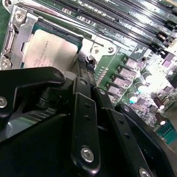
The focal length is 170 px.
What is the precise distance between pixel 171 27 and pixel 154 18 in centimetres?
1.5

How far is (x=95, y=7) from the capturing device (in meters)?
0.133

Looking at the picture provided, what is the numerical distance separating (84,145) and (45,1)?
11.3 cm

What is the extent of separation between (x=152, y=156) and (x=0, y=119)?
81mm

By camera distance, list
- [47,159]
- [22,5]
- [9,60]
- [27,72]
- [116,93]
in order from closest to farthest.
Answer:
[47,159], [27,72], [22,5], [9,60], [116,93]

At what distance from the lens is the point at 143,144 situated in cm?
10.4

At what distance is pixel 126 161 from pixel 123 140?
0.011m

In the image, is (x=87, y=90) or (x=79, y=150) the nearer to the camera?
(x=79, y=150)

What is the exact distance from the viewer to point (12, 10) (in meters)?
0.128

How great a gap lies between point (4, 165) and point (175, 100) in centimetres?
18.1

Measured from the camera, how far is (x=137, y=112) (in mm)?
196

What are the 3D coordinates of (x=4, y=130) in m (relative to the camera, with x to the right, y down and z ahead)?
(-0.036, 0.018, 0.071)

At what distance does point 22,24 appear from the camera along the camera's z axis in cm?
13.2

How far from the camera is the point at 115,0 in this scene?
5.18 inches

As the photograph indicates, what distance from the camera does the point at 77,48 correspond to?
0.474 feet

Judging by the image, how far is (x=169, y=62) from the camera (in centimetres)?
16.5

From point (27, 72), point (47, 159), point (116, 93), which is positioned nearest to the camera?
point (47, 159)

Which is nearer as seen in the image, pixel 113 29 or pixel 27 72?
pixel 27 72

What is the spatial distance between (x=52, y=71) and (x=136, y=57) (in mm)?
86

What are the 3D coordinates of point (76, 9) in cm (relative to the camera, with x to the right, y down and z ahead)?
(-1.0, -6.2, 13.3)

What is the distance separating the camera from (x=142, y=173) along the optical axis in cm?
6.9

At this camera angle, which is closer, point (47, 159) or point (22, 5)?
point (47, 159)

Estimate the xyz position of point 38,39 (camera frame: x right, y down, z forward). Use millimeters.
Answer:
(-41, -41, 138)
